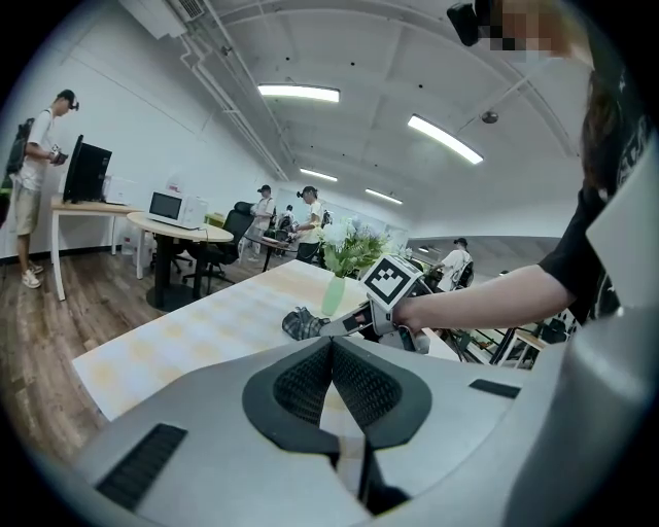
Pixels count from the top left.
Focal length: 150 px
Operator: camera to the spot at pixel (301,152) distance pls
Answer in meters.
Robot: 5.49
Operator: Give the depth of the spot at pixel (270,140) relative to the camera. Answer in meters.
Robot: 3.98
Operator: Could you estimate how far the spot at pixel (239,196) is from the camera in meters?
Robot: 4.27
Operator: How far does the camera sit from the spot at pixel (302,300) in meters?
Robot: 0.57
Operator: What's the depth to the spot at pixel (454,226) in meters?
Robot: 3.95
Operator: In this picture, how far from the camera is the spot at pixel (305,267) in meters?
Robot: 1.15
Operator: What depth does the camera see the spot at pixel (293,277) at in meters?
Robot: 0.80
